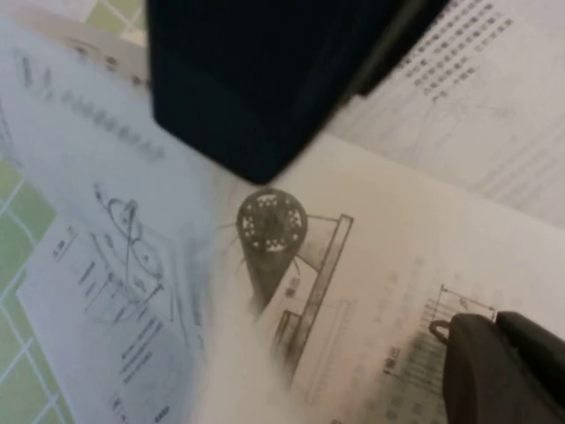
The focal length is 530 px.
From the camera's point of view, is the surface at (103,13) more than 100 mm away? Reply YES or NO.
YES
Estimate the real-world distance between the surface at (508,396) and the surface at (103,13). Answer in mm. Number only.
357
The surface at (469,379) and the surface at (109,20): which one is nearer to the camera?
surface at (469,379)
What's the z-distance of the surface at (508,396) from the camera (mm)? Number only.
79
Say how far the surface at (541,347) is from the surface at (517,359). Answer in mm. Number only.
8
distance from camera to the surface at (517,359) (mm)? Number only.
89
